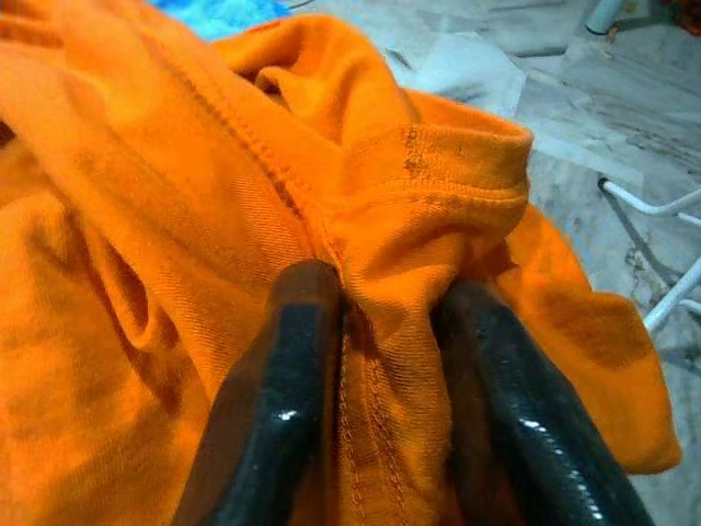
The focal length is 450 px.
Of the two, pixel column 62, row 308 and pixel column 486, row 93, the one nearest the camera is pixel column 62, row 308.
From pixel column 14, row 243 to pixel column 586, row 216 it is 1128 mm.
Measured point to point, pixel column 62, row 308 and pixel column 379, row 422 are 74 mm apart.
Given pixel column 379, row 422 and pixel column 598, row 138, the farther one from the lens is pixel column 598, row 138.
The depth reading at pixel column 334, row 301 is 80 mm.
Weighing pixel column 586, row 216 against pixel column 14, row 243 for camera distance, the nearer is pixel column 14, row 243.
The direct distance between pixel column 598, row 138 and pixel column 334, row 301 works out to 1335 mm.
